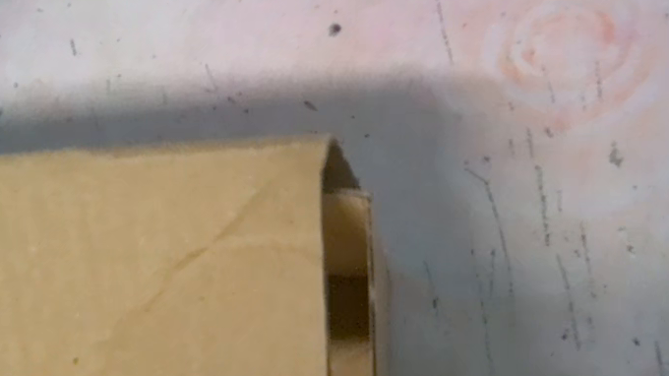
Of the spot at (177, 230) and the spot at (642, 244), the spot at (177, 230) is higher.
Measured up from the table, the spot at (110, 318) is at 50 mm.
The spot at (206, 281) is 53 mm above the table.
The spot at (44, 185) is 57 mm above the table.
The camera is 146 mm above the table.
